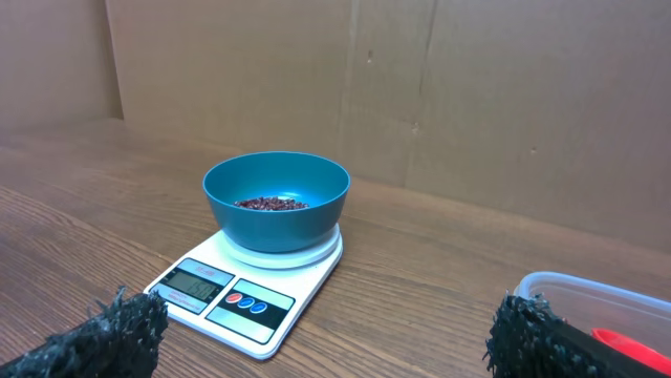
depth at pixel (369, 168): 66.8 cm
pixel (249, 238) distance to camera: 34.8 cm
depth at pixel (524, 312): 8.2 cm
